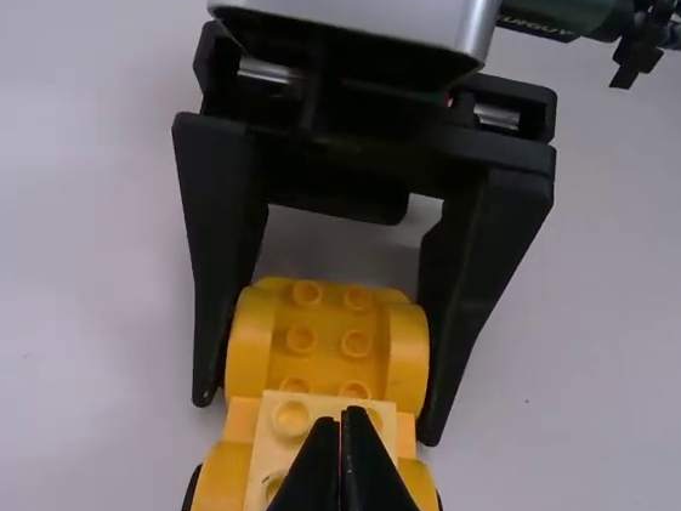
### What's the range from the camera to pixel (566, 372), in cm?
~16.7 centimeters.

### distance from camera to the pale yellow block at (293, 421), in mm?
~107 millimeters.

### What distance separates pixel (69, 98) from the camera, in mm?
~227 millimeters.

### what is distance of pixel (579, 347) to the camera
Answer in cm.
~17.4 centimeters.

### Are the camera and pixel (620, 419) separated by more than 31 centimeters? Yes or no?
No.

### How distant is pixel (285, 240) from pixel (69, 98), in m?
~0.135 meters.

